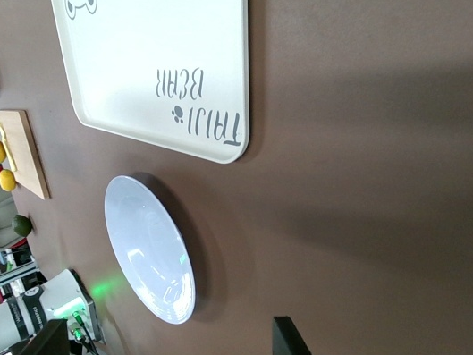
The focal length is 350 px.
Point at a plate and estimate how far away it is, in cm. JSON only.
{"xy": [145, 239], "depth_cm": 52.2}
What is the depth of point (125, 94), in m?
0.45
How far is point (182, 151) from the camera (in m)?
0.37
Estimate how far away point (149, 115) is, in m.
0.42
